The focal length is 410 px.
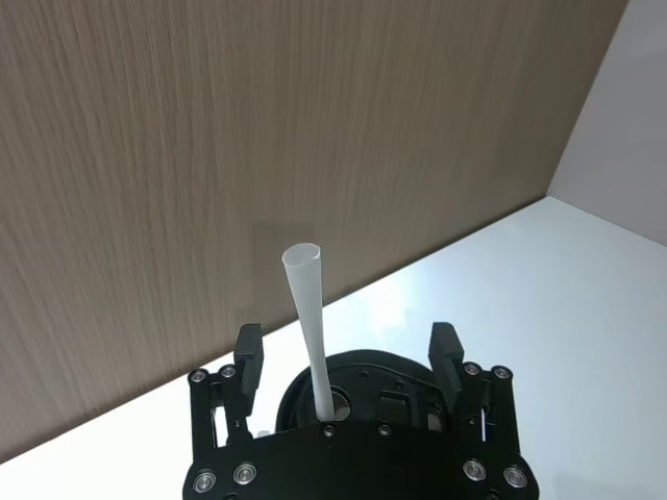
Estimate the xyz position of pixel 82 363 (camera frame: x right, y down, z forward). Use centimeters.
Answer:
(-15.7, 7.0, 25.6)

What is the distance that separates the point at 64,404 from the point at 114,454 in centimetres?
4.6

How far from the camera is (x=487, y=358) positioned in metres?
0.365

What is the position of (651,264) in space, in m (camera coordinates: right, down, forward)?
(0.425, 0.016, 0.540)

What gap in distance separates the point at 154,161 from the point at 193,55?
58 mm

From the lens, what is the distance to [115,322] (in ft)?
0.837

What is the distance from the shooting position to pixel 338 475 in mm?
117

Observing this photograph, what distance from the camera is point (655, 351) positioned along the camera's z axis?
15.81 inches

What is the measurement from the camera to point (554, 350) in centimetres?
38.5

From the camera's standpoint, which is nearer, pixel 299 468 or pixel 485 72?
pixel 299 468

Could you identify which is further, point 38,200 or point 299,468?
point 38,200

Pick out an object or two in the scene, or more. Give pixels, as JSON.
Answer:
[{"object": "thin white straw", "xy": [307, 318]}]

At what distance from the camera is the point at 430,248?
0.501 m

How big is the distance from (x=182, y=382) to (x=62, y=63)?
0.230m

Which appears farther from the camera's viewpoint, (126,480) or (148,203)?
(126,480)

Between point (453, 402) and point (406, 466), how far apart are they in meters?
0.039

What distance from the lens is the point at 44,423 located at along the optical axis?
0.259m

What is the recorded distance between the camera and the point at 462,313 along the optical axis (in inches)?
16.25
